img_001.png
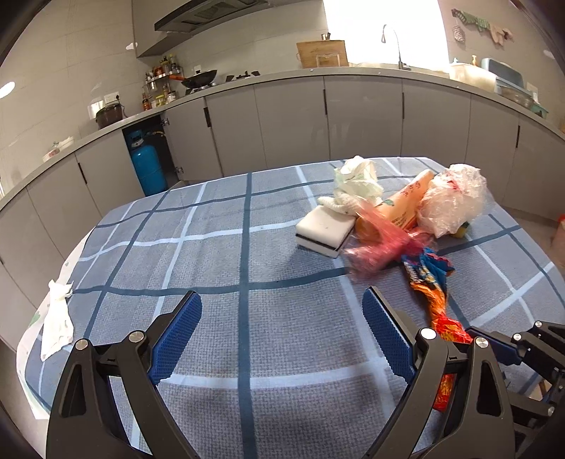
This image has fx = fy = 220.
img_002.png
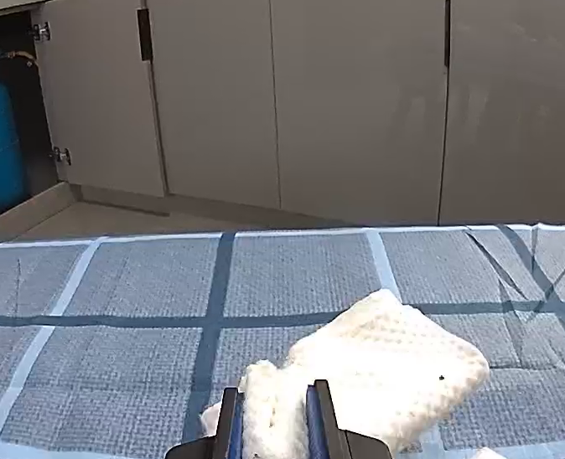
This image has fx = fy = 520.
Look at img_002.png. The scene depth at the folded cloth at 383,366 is 14.9 centimetres.
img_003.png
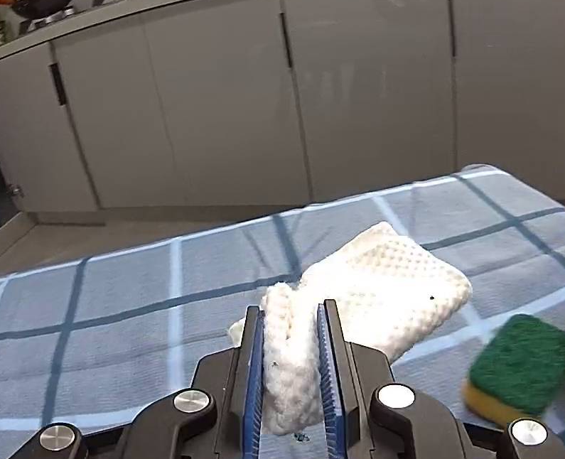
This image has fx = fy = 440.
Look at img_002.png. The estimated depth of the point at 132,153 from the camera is 155.6 centimetres.
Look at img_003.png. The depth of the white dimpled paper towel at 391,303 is 14.6 centimetres.
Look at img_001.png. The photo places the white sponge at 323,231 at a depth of 23.6 centimetres.
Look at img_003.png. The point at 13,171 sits 158.2 centimetres from the camera.
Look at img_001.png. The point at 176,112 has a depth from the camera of 136.1 centimetres.
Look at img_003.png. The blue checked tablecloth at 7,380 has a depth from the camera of 29.5 centimetres.
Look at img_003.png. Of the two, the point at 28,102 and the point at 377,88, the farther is the point at 28,102.
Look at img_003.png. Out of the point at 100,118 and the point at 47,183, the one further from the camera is the point at 47,183.
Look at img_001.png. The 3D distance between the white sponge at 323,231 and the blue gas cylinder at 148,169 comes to 174.7 centimetres.
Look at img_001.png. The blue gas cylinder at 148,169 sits 148.7 centimetres from the camera.
